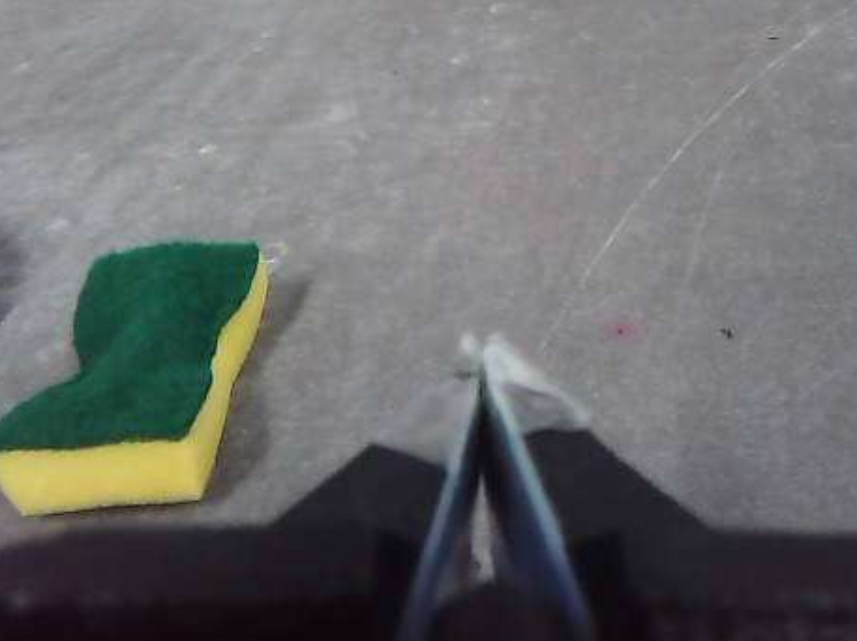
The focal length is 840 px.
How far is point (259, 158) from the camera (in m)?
0.453
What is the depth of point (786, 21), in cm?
50.6
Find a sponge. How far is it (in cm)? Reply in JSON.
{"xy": [124, 433], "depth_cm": 24.7}
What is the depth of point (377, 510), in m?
0.081
